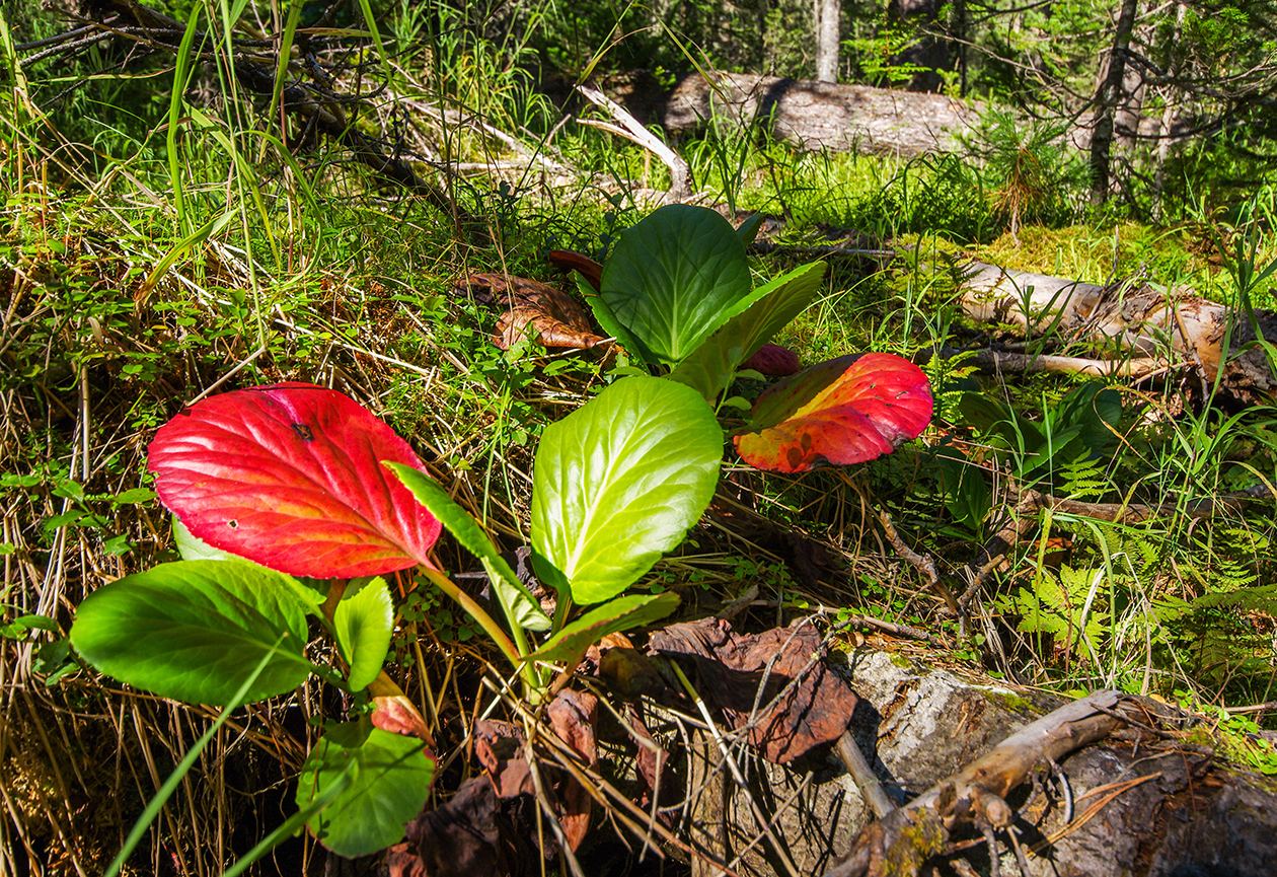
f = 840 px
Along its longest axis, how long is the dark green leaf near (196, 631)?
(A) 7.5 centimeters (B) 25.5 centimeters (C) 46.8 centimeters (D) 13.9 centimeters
D
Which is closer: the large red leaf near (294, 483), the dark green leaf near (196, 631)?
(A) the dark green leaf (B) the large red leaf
A
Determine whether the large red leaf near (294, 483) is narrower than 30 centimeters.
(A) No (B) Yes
B
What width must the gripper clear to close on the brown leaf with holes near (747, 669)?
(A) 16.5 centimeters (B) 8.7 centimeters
B
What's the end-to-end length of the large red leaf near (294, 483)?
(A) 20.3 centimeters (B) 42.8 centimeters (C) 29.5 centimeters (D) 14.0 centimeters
A
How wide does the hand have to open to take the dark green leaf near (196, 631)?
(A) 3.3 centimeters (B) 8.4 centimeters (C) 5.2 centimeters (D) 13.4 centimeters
B
